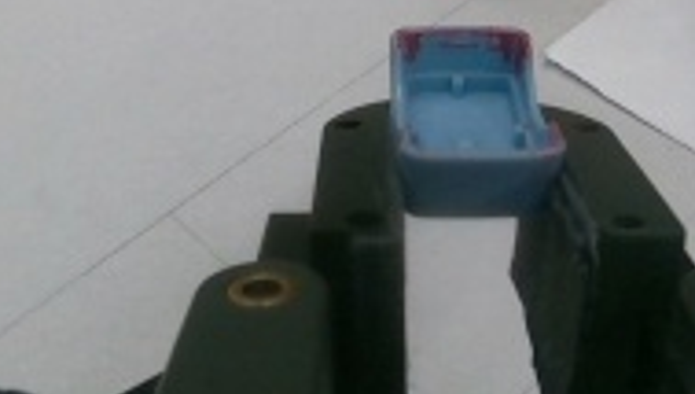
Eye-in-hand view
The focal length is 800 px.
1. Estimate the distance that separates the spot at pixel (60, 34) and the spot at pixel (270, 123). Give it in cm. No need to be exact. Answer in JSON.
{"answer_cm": 7}
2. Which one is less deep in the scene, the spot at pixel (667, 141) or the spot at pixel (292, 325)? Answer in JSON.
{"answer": "spot at pixel (292, 325)"}
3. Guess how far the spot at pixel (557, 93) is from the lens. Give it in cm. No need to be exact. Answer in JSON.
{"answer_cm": 21}
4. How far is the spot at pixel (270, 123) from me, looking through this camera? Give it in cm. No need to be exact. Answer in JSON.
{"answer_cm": 21}
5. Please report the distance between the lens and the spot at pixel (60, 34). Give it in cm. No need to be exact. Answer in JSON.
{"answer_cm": 24}
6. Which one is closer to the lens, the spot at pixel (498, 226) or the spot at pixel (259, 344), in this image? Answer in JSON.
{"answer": "spot at pixel (259, 344)"}
